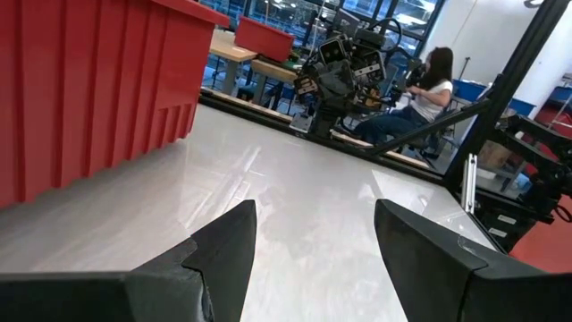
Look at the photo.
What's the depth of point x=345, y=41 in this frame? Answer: Around 60 cm.
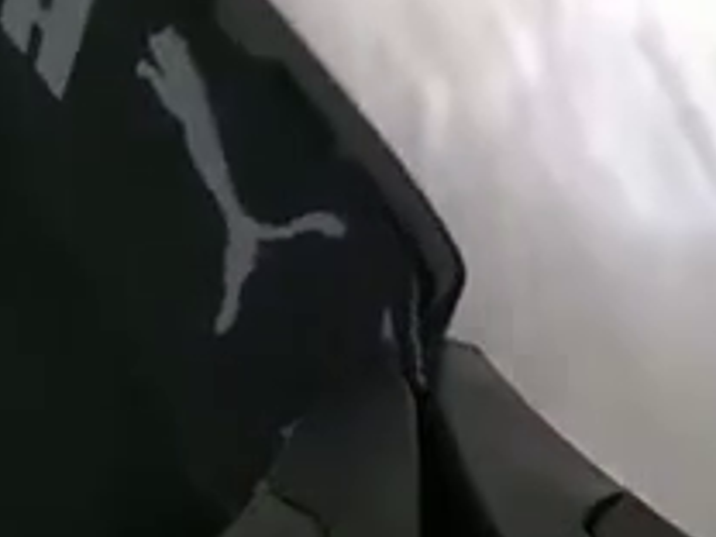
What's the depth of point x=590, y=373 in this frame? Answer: Around 21 cm.
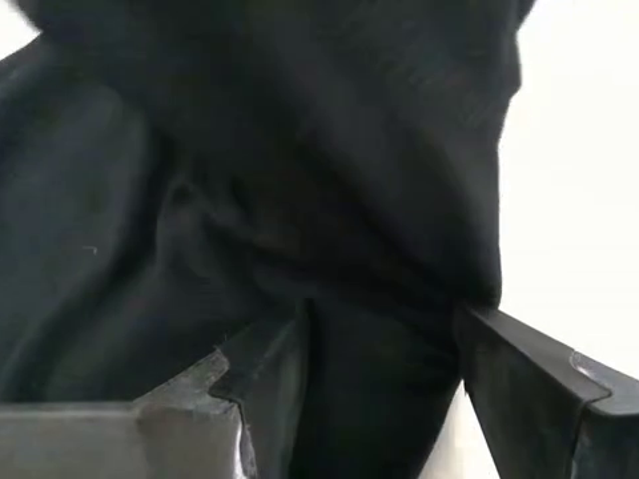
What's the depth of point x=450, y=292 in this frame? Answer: Around 11 cm.
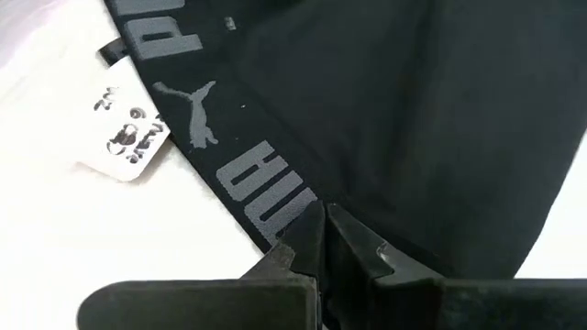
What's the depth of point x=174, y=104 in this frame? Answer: Around 13 cm.
